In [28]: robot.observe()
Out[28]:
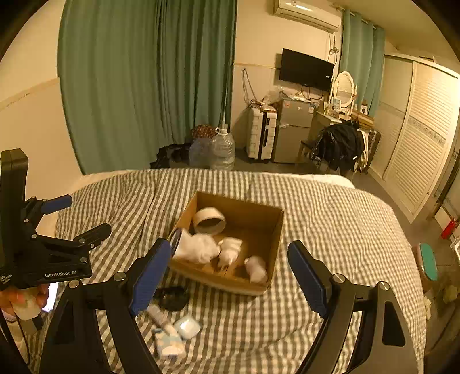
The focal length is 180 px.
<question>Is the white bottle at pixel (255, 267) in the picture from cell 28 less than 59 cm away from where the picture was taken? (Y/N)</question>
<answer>Y</answer>
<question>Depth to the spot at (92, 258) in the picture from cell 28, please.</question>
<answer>35.2 cm</answer>
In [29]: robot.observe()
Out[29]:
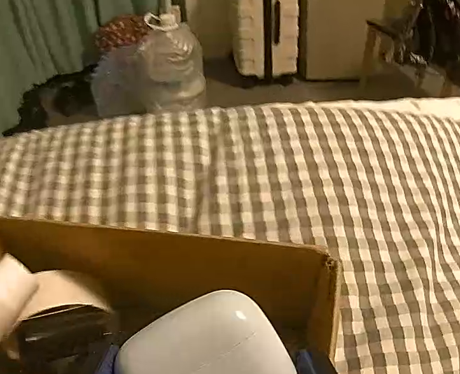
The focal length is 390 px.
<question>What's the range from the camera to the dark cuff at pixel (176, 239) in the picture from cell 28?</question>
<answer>34.2 cm</answer>
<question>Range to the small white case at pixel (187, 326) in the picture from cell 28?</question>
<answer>28.3 cm</answer>
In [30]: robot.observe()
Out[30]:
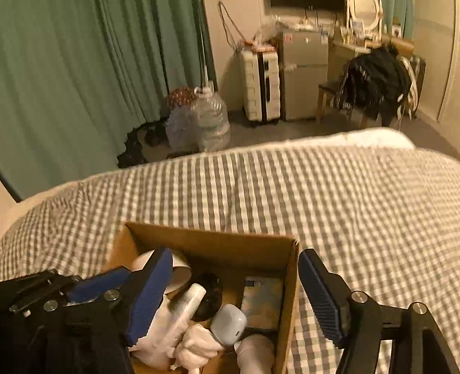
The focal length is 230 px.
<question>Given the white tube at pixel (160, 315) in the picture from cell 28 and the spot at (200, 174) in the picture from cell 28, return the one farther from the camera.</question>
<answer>the spot at (200, 174) in the picture from cell 28</answer>
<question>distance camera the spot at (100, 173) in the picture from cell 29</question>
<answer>40.6 cm</answer>
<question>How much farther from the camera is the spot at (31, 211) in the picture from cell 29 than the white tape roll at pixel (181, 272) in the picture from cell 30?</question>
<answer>7.5 cm</answer>
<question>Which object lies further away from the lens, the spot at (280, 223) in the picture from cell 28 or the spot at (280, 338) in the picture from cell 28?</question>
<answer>the spot at (280, 223) in the picture from cell 28</answer>
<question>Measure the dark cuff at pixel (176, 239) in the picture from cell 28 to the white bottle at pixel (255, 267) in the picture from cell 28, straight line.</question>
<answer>18.6 cm</answer>
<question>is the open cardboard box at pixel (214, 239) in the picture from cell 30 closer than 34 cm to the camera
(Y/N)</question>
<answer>Y</answer>
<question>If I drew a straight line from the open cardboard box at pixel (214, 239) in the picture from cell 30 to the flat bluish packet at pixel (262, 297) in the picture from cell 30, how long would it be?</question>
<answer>10.6 cm</answer>
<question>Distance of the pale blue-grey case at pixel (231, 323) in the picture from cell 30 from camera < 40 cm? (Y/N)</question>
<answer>Y</answer>
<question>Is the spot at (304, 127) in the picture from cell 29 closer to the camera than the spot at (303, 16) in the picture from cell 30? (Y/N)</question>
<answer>Y</answer>
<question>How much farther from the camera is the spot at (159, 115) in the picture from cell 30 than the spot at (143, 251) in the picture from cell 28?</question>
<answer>171.0 cm</answer>
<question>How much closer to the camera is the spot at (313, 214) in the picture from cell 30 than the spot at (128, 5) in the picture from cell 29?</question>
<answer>150.2 cm</answer>
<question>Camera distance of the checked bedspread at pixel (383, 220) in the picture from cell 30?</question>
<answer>34.5 cm</answer>
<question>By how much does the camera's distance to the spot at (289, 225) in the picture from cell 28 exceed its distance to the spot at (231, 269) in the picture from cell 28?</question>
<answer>10.2 cm</answer>
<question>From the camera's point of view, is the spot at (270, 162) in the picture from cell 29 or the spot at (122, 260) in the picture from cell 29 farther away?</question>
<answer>the spot at (270, 162) in the picture from cell 29</answer>
